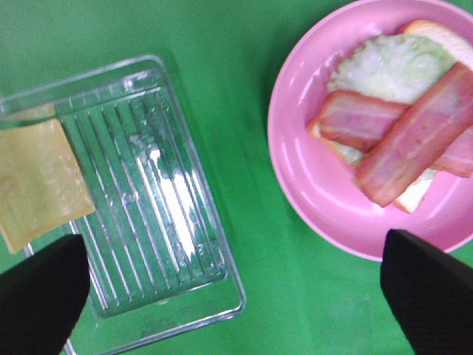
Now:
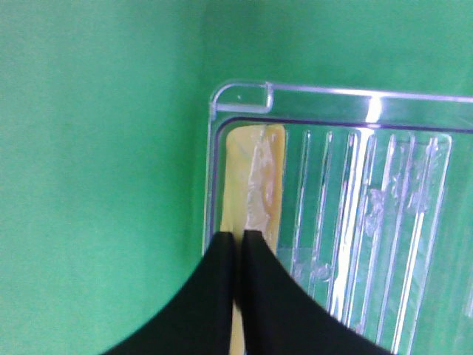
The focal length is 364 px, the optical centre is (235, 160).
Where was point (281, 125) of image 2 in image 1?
[55, 118]
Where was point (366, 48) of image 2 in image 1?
[87, 57]
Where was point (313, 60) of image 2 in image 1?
[59, 75]
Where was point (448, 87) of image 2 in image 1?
[149, 60]
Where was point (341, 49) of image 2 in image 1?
[72, 63]
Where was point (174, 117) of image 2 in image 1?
out of view
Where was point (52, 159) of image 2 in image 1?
out of view
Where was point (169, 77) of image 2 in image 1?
out of view
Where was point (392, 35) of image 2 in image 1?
[99, 45]
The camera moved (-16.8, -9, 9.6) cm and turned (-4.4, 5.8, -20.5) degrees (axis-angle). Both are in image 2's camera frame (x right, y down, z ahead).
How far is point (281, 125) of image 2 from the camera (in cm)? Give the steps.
In image 1: (55, 118)
Lens distortion: small
Corrected for the turn = (55, 118) rotated by (4.4, -5.8, 20.5) degrees = (37, 15)
Parallax in x = 37 − 281 = -244 px
Pixels from centre = 37 − 235 = -198 px
Depth = (focal length × move right − pixels from centre × move ahead) ÷ parallax = (364 × (-16.8) − (-198) × 9.6) ÷ (-244) = (-6115.2 − (-1900.8)) ÷ (-244) = -4214.4 ÷ (-244) = 17.3 cm
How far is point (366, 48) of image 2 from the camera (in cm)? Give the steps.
In image 1: (87, 57)
Lens distortion: small
Corrected for the turn = (87, 57) rotated by (4.4, -5.8, 20.5) degrees = (93, -35)
Parallax in x = 93 − 366 = -273 px
Pixels from centre = 93 − 235 = -142 px
Depth = (focal length × move right − pixels from centre × move ahead) ÷ parallax = (364 × (-16.8) − (-142) × 9.6) ÷ (-273) = (-6115.2 − (-1363.2)) ÷ (-273) = -4752 ÷ (-273) = 17.4 cm
